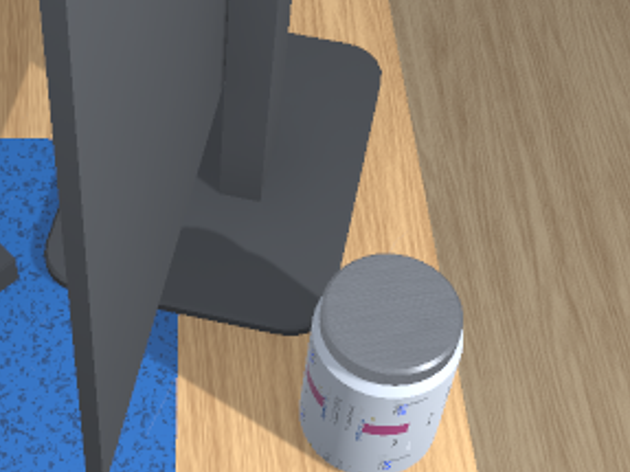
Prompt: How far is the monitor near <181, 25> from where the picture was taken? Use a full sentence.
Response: The range from the camera to the monitor near <181, 25> is 25.1 inches.

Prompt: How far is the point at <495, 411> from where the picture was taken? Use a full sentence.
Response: The range from the camera to the point at <495, 411> is 66.6 inches.

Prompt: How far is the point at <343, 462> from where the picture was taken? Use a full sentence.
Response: The range from the camera to the point at <343, 462> is 31.6 inches.

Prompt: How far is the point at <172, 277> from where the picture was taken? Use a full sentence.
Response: The range from the camera to the point at <172, 277> is 34.0 inches.

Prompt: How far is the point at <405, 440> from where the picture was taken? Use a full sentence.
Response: The range from the camera to the point at <405, 440> is 30.7 inches.

